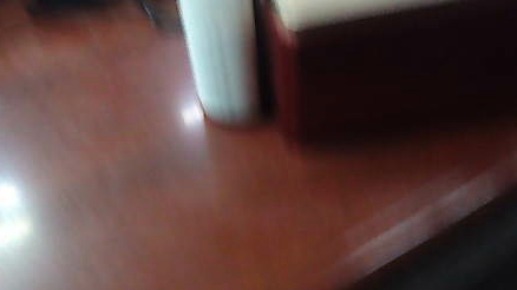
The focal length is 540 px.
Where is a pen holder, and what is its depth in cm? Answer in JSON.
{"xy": [215, 14], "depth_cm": 30.8}
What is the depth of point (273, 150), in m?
0.32
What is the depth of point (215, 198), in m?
0.29
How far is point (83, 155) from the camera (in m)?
0.34
